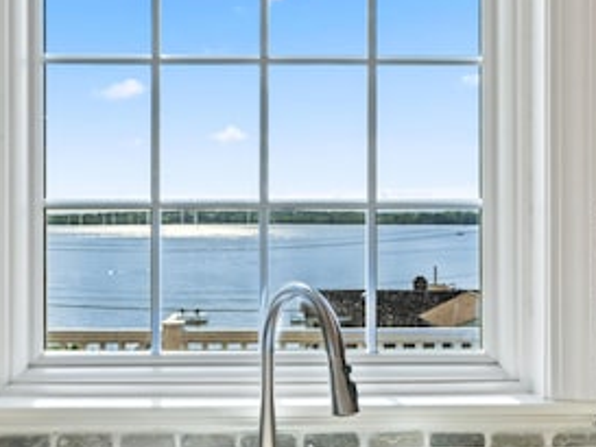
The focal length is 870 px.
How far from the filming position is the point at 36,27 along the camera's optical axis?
5.37 feet

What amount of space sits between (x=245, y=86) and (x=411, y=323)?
568mm

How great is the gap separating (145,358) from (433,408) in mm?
554

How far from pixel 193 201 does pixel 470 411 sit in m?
0.64

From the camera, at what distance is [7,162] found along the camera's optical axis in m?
1.59

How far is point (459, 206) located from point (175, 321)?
600mm

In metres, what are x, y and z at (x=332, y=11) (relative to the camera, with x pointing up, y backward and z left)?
(0.41, -1.70, -0.07)

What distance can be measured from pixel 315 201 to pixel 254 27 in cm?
36

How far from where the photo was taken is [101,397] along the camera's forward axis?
1582 mm

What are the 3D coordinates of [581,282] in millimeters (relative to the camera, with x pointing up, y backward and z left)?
(-104, -1556, -500)

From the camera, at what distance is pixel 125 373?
1644 mm

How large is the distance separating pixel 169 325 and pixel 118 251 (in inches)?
6.9

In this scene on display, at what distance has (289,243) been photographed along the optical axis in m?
1.69

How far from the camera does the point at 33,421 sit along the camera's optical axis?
4.83ft

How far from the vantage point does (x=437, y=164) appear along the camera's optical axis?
5.62 feet

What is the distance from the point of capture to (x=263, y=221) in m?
1.68

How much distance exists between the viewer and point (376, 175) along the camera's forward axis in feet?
5.59

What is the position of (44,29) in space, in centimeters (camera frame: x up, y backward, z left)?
(38, -165, 49)
